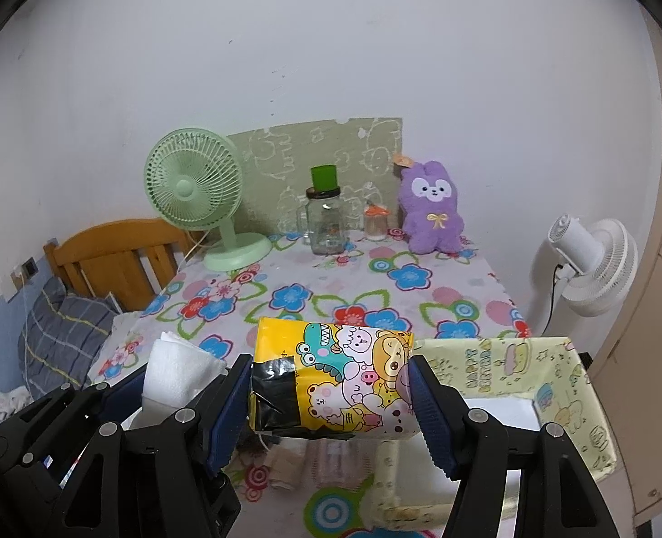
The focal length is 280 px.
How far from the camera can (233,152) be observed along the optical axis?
17.81 inches

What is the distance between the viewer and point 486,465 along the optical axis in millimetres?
49

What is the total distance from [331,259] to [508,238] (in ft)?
1.71

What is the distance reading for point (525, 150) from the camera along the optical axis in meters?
0.55

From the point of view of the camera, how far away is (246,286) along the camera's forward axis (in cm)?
53.0

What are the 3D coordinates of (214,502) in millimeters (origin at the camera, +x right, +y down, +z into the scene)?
(-34, 66, 54)

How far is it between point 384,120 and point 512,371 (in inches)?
22.49

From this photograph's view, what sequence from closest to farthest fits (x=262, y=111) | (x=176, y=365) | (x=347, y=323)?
1. (x=176, y=365)
2. (x=347, y=323)
3. (x=262, y=111)

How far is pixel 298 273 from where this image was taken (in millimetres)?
548

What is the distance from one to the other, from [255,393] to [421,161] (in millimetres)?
651

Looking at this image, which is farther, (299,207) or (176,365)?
(299,207)

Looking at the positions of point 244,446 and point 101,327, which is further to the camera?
point 101,327

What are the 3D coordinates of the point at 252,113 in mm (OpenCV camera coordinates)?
(-188, -381, 586)

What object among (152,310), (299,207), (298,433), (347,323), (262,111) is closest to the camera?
(298,433)

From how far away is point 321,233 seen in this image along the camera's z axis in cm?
57.7

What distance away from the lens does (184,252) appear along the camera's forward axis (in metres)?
0.74

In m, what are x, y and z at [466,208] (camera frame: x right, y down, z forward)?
(0.353, -0.162, 0.659)

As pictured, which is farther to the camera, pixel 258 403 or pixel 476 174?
pixel 476 174

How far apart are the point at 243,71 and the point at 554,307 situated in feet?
3.32

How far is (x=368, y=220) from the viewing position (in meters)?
0.62

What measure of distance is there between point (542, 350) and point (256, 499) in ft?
1.04

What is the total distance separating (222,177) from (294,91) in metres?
0.29

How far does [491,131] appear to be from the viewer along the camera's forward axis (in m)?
0.55
